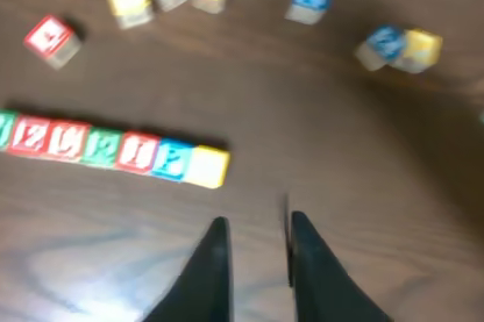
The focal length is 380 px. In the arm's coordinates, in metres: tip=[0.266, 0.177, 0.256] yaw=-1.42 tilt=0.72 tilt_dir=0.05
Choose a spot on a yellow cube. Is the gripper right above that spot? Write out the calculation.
Yellow cube: at (206, 165)
Where the gripper would land: (227, 231)
Gap right in the picture ≈ -0.021 m
Gap up in the picture ≈ 0.056 m
Picture right, in the arm's axes = (cos(yaw), sin(yaw)) = (cos(-1.42), sin(-1.42)) = (0.150, -0.989)
Picture up, in the arm's axes = (-sin(yaw), cos(yaw)) = (0.989, 0.150)
Move = gap right × picture right + gap up × picture up = -0.021 × (0.150, -0.989) + 0.056 × (0.989, 0.150) = (0.052, 0.029) m
Goal = tip + move = (0.266, 0.177) + (0.052, 0.029) = (0.318, 0.206) m
Distance to move = √(0.052² + 0.029²) = 0.060 m
Lined up (within 0.02 m)? 0.060 ≥ 0.02, so no
